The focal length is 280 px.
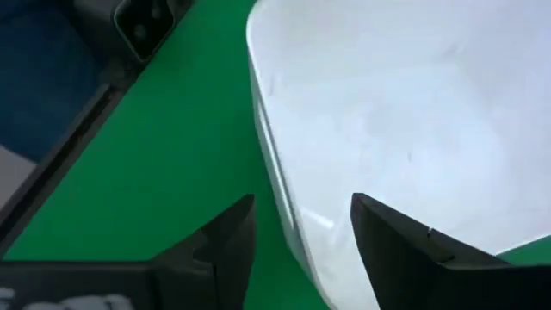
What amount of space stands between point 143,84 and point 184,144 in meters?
0.06

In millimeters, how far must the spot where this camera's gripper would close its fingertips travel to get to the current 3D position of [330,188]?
74

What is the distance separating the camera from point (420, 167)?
7.44 inches

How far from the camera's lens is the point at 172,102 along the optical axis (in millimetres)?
197

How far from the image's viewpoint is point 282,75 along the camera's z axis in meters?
0.18

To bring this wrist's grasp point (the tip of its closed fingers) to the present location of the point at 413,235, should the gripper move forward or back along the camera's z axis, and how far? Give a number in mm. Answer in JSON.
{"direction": "back", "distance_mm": 39}

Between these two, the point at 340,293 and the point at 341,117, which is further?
the point at 341,117

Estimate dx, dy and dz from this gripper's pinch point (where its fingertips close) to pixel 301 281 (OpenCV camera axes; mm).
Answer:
(5, 59, 63)

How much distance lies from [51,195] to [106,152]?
40 mm

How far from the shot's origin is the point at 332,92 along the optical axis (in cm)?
19.7

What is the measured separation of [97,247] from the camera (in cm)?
16.7

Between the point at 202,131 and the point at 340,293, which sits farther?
the point at 202,131

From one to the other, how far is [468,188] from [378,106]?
0.08 meters

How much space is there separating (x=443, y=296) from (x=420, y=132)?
162 mm

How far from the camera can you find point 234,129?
0.642 feet

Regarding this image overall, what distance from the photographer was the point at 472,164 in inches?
7.62

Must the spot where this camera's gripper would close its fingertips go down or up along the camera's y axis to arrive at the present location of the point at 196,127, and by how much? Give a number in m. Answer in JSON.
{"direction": "up", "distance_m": 0.038}

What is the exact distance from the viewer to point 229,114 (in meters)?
0.20

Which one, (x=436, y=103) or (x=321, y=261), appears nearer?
(x=321, y=261)

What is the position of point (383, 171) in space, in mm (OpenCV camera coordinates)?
(71, 10, 185)

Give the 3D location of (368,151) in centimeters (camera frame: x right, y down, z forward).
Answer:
(6.1, -0.3, 18.8)

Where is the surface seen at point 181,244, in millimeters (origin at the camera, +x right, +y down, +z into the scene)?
(-22, 21, 65)

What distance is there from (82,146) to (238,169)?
10.5cm

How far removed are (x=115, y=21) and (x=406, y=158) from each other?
205 mm

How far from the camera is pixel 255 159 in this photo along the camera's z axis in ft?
0.63
